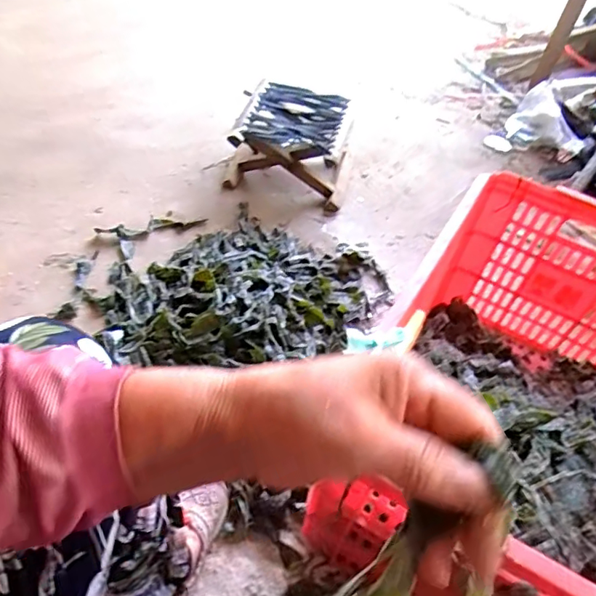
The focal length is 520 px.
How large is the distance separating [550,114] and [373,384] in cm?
142.1

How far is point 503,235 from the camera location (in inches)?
31.71

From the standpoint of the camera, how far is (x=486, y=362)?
0.68m

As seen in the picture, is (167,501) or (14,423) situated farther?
(167,501)

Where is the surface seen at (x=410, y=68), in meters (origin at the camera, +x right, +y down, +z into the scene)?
(0.346, -0.706, 1.589)

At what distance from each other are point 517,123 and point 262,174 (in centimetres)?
78.3

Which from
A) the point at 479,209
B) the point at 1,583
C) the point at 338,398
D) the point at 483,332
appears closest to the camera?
the point at 338,398

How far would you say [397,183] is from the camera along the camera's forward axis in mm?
1227

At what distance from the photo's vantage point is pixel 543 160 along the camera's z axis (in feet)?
4.58

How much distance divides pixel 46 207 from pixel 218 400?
96.2cm

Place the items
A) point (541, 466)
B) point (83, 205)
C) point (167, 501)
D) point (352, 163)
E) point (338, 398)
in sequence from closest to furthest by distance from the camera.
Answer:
1. point (338, 398)
2. point (167, 501)
3. point (541, 466)
4. point (83, 205)
5. point (352, 163)

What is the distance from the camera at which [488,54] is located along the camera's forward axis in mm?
1820

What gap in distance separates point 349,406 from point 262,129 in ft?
3.13

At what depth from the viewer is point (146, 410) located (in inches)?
8.47

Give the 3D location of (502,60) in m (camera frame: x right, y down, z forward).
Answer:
(0.671, -0.778, 1.692)

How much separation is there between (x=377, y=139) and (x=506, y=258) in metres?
0.61

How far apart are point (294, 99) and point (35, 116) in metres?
0.62

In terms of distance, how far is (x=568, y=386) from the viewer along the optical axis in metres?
0.77

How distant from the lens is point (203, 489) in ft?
2.10

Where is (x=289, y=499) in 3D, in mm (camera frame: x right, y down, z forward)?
(-11, 254, 649)

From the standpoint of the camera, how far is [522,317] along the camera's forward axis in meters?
0.89

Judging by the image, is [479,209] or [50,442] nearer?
[50,442]

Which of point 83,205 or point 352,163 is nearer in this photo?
point 83,205
